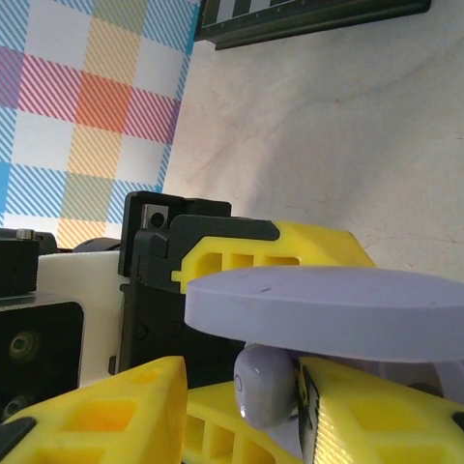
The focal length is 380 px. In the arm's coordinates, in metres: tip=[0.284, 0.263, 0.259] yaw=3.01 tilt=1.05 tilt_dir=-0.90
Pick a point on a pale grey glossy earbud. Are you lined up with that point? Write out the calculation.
Pale grey glossy earbud: pixel (265, 381)
Where the gripper would land if lowered vertically: (242, 376)
Error right in the image: about 0.009 m
Error up in the image: about 0.000 m
Image right, in the arm's axes = (cos(yaw), sin(yaw)) = (cos(3.01), sin(3.01)) = (-0.991, 0.131)
Image up, in the arm's axes = (-sin(yaw), cos(yaw)) = (-0.131, -0.991)
Move = error right * image right + error up * image up = 0.009 * (-0.991, 0.131) + 0.000 * (-0.131, -0.991) = (-0.009, 0.001) m
Goal = tip + move = (0.284, 0.263) + (-0.009, 0.001) = (0.275, 0.264) m
Distance to move = sqrt((-0.009)^2 + 0.001^2) = 0.009 m
Lined up (within 0.02 m)? 0.009 < 0.02, so yes
